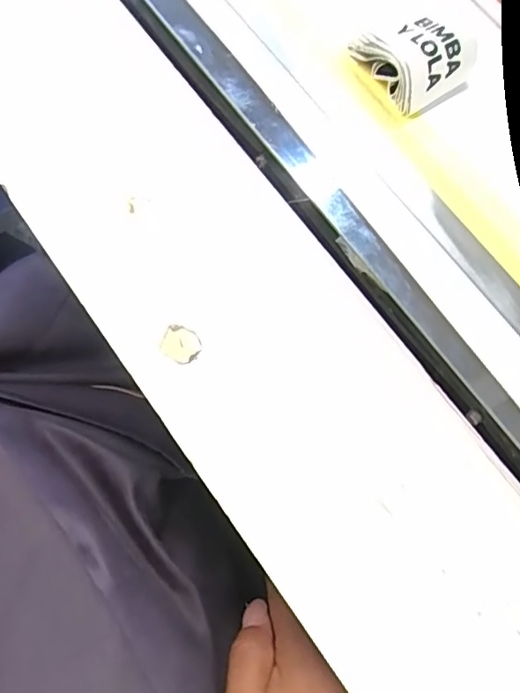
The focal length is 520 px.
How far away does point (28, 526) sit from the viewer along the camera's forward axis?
15.4cm

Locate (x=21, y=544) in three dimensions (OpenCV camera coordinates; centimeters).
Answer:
(-6.8, 5.7, 14.8)

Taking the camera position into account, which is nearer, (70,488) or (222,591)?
(70,488)

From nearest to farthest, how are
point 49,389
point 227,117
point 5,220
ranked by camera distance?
1. point 227,117
2. point 49,389
3. point 5,220

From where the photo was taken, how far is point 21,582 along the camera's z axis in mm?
142

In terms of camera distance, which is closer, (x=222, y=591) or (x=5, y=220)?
(x=222, y=591)

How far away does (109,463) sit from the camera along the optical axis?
259mm

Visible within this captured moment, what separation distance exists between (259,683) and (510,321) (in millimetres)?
199

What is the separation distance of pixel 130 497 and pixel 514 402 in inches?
7.22

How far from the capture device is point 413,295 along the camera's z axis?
9.28 inches

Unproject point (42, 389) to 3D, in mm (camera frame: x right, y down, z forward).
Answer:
(-135, 26, 321)

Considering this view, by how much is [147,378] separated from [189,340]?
0.086 ft

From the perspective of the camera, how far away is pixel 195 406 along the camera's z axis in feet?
0.780

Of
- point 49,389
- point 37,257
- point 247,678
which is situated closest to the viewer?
point 247,678

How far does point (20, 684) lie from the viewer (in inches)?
4.95

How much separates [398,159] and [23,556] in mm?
230

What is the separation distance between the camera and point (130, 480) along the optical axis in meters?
0.254

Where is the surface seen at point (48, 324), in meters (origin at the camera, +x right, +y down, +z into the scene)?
(-0.142, -0.015, 0.348)

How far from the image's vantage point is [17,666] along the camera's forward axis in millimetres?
128

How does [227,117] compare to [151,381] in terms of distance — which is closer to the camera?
[151,381]

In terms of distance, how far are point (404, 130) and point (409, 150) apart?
0.011m

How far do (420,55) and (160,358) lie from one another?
18.6 centimetres

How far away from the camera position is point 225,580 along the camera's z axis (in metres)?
0.281
